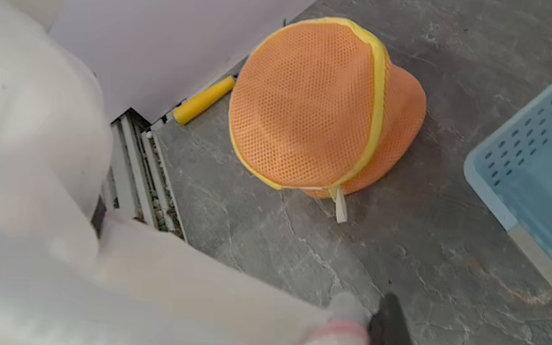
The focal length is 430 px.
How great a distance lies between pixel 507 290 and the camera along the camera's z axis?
363 mm

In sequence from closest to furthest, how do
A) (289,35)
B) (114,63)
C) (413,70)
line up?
(289,35) → (413,70) → (114,63)

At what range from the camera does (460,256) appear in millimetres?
394

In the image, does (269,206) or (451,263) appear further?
(269,206)

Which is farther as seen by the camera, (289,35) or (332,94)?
(289,35)

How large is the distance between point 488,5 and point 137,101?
1.835 feet

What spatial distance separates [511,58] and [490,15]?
0.073m

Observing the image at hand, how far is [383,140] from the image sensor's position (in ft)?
1.355

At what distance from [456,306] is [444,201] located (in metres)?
0.090

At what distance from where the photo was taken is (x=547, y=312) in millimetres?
341

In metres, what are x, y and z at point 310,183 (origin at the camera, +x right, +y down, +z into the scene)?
(0.036, 0.008, 0.421)

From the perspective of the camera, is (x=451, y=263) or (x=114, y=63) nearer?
(x=451, y=263)

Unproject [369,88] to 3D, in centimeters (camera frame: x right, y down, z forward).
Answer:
(8.8, -7.3, 39.2)

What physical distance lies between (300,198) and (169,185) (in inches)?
8.22

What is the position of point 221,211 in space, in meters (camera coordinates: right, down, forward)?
(-0.060, 0.039, 0.567)

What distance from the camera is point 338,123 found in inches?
15.88

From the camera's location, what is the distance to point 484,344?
0.359m

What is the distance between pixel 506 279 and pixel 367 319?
13.00 inches

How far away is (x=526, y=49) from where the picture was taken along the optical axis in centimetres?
43.6

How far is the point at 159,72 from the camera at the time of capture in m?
0.727

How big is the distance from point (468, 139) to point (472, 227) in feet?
0.290

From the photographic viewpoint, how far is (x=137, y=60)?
27.66 inches

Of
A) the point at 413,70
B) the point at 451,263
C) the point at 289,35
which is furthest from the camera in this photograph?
the point at 413,70
